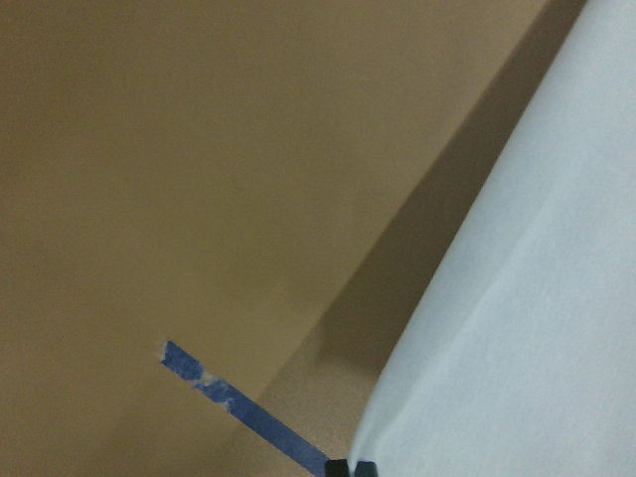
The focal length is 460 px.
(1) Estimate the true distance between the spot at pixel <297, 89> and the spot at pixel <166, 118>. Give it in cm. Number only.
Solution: 5.1
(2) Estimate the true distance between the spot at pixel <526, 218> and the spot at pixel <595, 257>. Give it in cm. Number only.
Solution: 3.4
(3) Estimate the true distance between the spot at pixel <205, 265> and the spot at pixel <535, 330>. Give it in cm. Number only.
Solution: 13.4
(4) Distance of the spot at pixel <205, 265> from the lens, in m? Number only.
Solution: 0.183
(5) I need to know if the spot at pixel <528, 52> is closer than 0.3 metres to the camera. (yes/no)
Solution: Yes
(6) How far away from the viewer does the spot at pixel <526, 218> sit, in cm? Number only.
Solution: 18.0
